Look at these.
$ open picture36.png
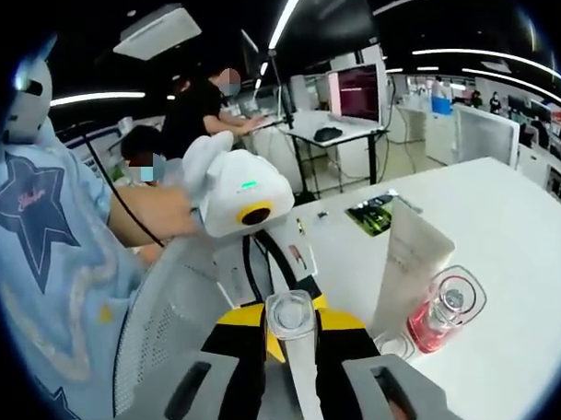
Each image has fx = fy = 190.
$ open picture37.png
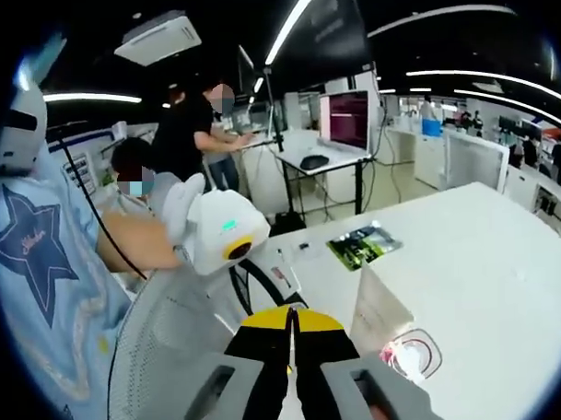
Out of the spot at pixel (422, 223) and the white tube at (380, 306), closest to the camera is the white tube at (380, 306).
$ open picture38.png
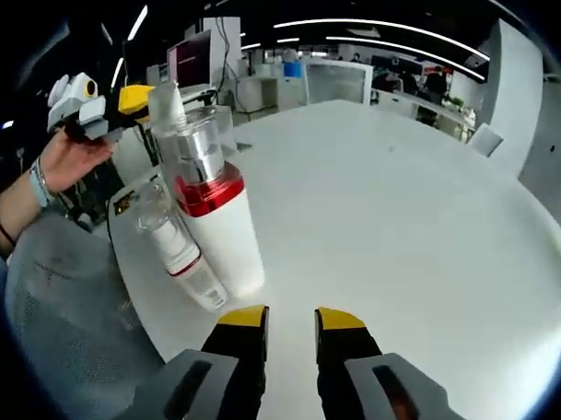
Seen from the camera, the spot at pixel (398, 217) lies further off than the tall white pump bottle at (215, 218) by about one hundred forty-five millimetres.
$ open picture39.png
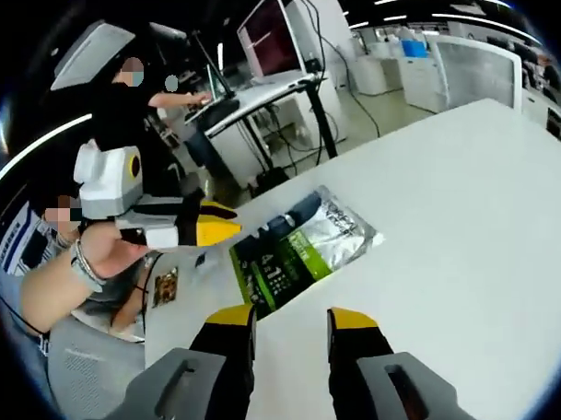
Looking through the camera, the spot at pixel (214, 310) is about one hundred ninety-seven millimetres away.
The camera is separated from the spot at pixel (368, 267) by one hundred sixty-five millimetres.
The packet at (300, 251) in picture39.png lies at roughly two hundred nine millimetres from the camera.
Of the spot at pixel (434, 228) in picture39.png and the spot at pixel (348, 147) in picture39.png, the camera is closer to the spot at pixel (434, 228) in picture39.png.
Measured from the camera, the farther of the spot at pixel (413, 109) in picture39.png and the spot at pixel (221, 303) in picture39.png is the spot at pixel (413, 109) in picture39.png.
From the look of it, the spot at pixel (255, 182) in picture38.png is three hundred twenty-six millimetres from the camera.
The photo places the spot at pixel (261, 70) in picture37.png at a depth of one thousand two hundred twenty-four millimetres.
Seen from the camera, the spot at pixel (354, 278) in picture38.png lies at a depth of one hundred eighty-six millimetres.
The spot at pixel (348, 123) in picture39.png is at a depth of two thousand one hundred thirty millimetres.
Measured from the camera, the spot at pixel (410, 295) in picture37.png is two hundred seventy millimetres away.
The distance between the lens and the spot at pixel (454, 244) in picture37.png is three hundred forty millimetres.
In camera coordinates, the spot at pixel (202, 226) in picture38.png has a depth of one hundred three millimetres.
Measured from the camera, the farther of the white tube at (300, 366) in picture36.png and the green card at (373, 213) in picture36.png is the green card.
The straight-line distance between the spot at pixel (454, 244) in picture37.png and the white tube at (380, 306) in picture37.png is four hundred thirty millimetres.
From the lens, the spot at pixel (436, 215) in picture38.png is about two hundred forty-nine millimetres away.
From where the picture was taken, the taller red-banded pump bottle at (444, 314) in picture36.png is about seventy millimetres away.
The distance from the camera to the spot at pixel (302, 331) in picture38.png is one hundred fifty millimetres.
